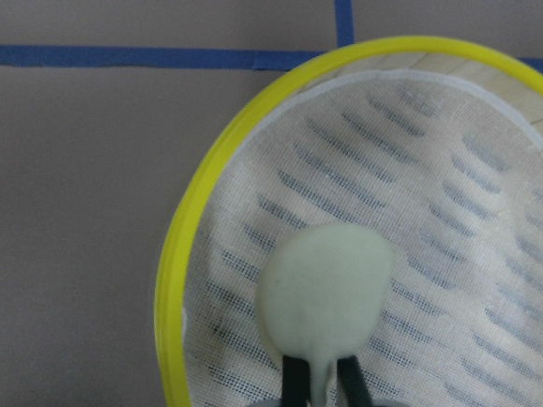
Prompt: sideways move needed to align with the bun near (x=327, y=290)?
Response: Right 3 millimeters.

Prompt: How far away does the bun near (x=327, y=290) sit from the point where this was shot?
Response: Approx. 164 millimeters.

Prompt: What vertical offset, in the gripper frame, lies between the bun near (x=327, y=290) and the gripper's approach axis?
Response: Up 33 millimeters.

